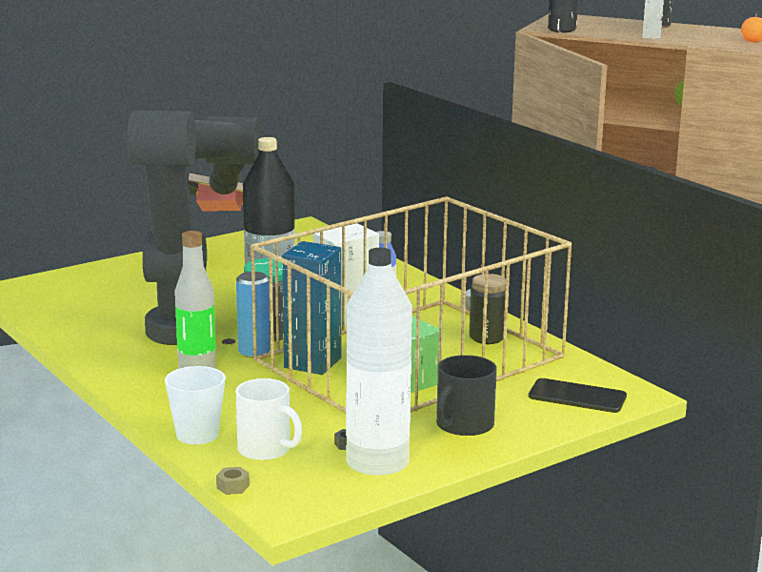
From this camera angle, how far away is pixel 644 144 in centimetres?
398.4

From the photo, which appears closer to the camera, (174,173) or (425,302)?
(174,173)

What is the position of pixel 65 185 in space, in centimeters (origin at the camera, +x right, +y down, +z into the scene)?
(-97.0, -30.9, 430.7)

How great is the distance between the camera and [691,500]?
2.468 m

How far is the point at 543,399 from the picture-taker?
2.146 metres

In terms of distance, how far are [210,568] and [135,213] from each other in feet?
4.999

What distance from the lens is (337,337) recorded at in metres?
2.261

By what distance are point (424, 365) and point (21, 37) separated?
7.855ft

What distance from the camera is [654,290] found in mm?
2438

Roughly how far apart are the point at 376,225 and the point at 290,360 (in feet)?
8.503

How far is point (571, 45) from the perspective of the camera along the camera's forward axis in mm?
3972

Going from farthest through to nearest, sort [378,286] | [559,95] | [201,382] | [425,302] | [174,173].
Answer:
[559,95] > [425,302] > [174,173] > [201,382] > [378,286]

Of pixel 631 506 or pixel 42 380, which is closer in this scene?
pixel 631 506

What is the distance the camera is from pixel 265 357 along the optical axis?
7.508ft

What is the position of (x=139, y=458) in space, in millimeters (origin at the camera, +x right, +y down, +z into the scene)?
(-643, 458, 3733)

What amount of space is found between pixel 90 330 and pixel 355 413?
2.204ft

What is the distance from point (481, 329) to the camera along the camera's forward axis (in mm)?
2335
